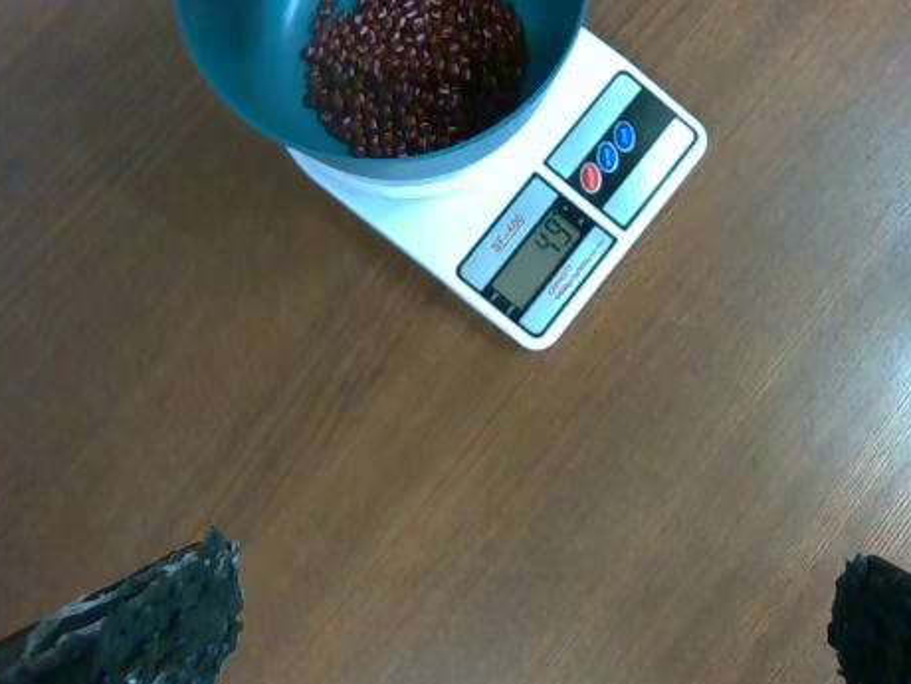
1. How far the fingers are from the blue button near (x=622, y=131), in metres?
That's about 0.290 m.
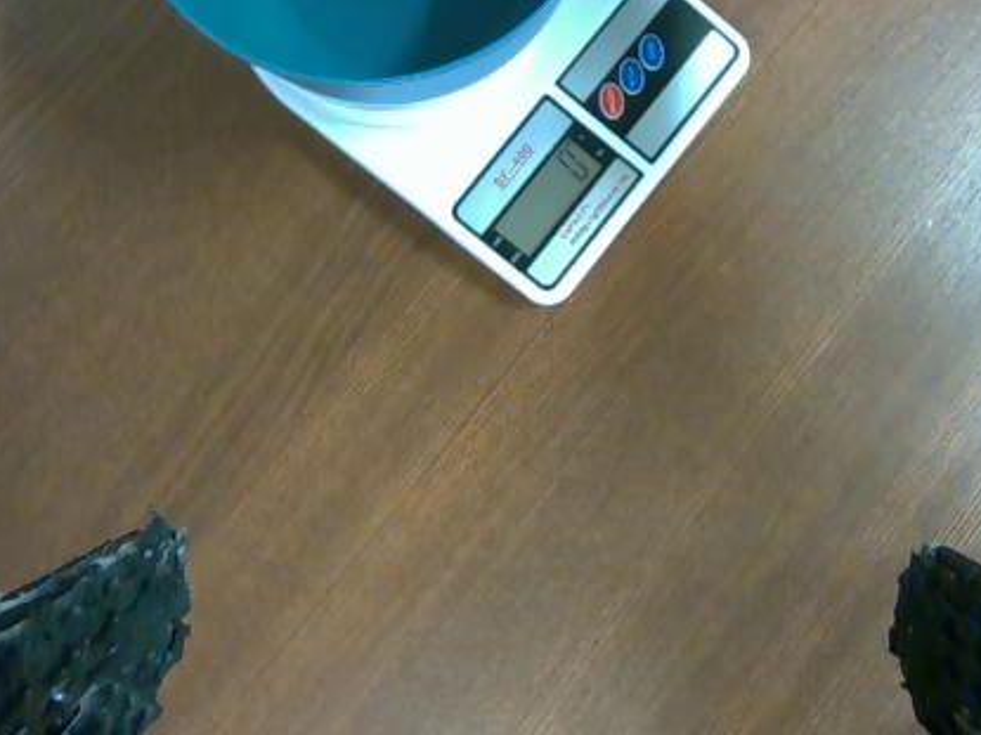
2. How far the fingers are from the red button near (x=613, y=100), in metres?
That's about 0.275 m.
